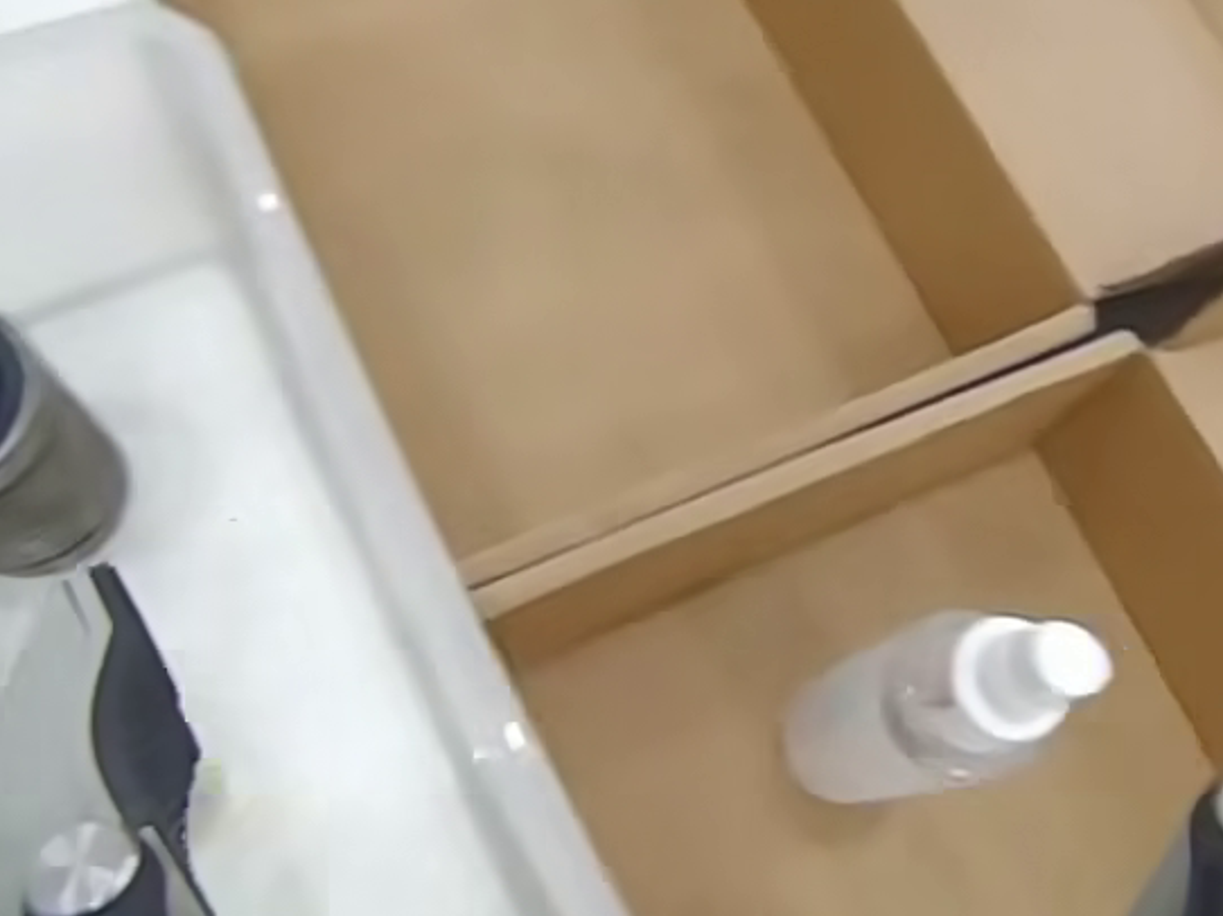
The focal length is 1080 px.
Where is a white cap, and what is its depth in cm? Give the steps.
Pixel: (1018, 677)
Opposite edges: (955, 679), (1111, 679)
Span in pixels = 1111 − 955 = 156 px
True span ≈ 3.2 cm
Depth = focal length × true span / span in pixels = 1080 × 3.2 / 156 = 22.2 cm
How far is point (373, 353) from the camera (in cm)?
33.9
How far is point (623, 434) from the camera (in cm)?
34.6
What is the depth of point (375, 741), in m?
0.307
